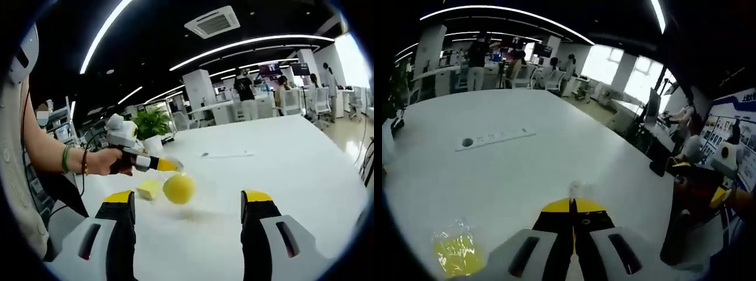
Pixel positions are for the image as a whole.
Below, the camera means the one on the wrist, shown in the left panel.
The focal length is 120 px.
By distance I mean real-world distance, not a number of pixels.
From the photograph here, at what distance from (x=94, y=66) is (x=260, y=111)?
14.106 feet

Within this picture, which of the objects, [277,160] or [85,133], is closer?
[277,160]

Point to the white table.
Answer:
(292,169)

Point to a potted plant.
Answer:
(151, 124)

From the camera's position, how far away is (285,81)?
166.3cm

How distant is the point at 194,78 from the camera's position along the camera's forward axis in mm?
5475

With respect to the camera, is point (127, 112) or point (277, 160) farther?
point (127, 112)

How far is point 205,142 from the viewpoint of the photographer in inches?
31.84

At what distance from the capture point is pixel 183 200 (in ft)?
0.90

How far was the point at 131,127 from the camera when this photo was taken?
0.27 metres

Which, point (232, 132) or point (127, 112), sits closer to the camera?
point (232, 132)

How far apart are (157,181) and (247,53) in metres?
6.20

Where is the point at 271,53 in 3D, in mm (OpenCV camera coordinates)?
(4122, -4142, 3888)

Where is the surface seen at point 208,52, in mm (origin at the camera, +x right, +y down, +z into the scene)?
(699, -2824, 3346)

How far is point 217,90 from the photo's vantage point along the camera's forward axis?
584.4 centimetres

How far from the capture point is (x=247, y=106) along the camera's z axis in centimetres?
251.5

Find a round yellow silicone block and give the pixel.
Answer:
(178,189)

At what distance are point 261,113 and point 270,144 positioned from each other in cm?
262.0

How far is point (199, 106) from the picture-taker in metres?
5.75

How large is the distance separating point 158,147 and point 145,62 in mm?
3402
